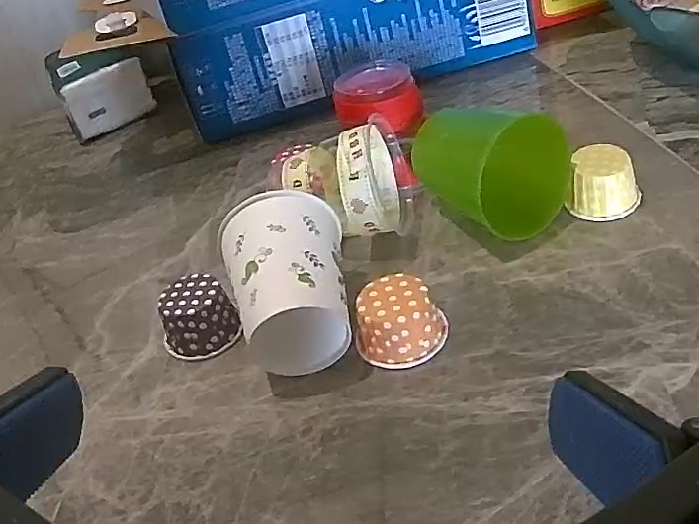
In camera-relative terms, what left/right, up/down and forward/back movement carries the green plastic cup near column 503, row 169 to the position of the white paper cup near column 284, row 235? I need it in mm. Use signs: + is right and down and forward.
[-124, 36, -34]

Quick check: is the green plastic cup near column 503, row 169 narrow enough for fingers that open to 200 mm?
yes

Would the white paper cup near column 284, row 235 turn out too wide for fingers spreading to 30 mm?
yes

